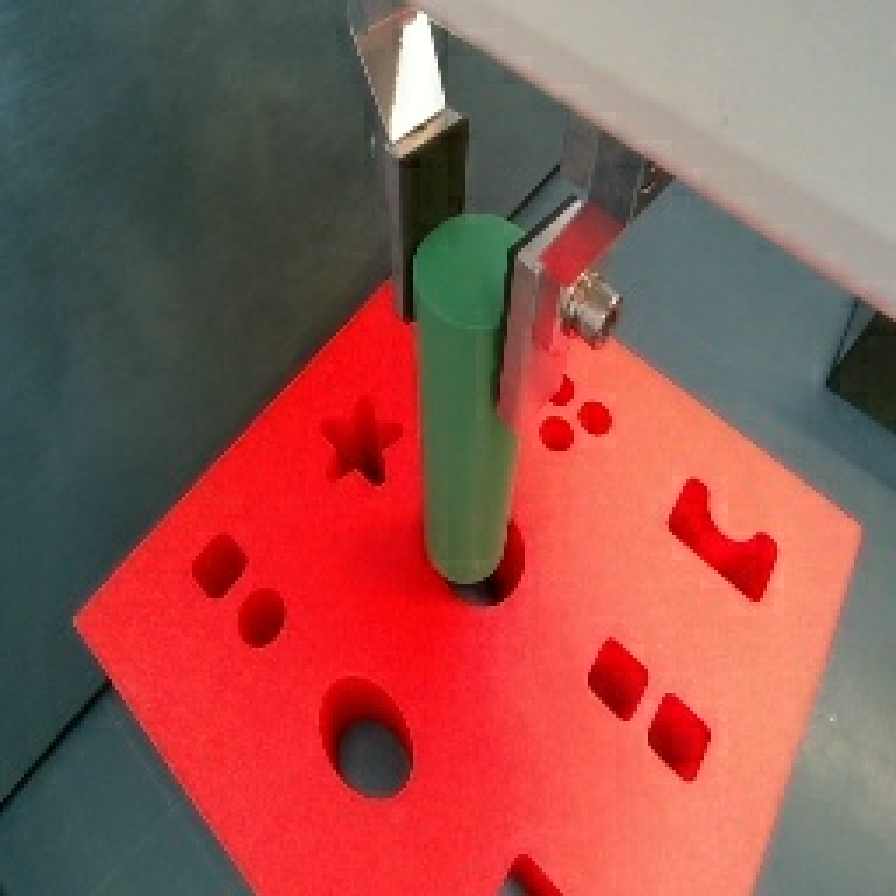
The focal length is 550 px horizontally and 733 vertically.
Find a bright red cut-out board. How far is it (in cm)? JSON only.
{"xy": [631, 719], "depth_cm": 19.6}
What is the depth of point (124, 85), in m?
0.23
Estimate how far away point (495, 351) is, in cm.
13.1
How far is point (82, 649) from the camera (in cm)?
23.2
